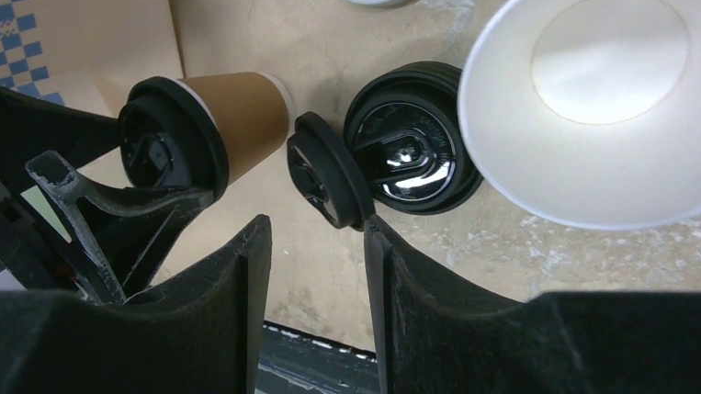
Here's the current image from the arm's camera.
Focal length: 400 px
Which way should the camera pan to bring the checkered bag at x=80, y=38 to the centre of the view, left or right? left
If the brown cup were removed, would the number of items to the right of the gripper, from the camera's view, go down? no
